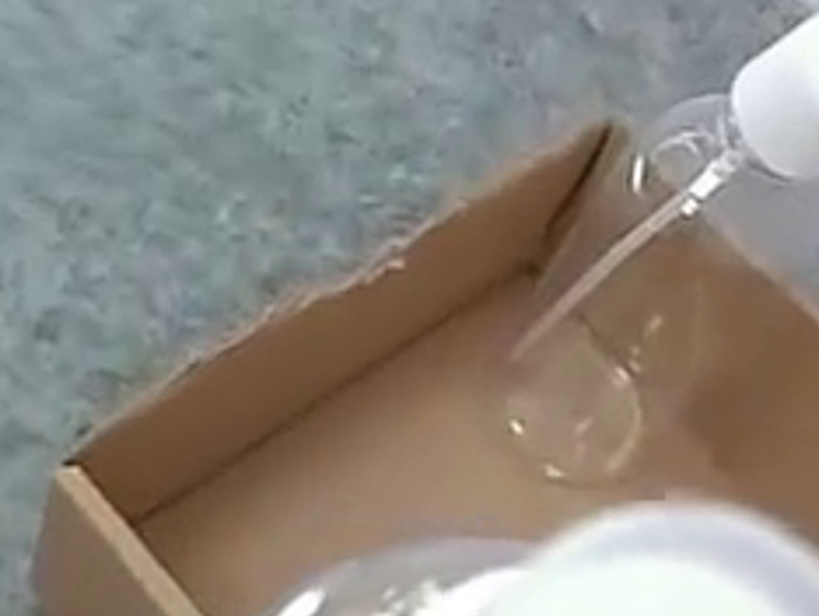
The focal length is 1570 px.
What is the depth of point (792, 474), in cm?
38.5
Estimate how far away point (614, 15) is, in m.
0.472
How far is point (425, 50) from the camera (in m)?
0.442
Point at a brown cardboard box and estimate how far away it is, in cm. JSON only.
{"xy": [334, 432], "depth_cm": 37.6}
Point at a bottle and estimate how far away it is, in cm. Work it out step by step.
Position in the image: (747, 159)
Edge pixels: (652, 127), (806, 265)
Size in pixels = √((806 − 652)² + (265 − 127)²) = 207 px
Physical size ≈ 4.6 cm
Distance from the camera = focal length × physical size ÷ size in pixels = 1570 × 4.6 ÷ 207 = 34.9 cm
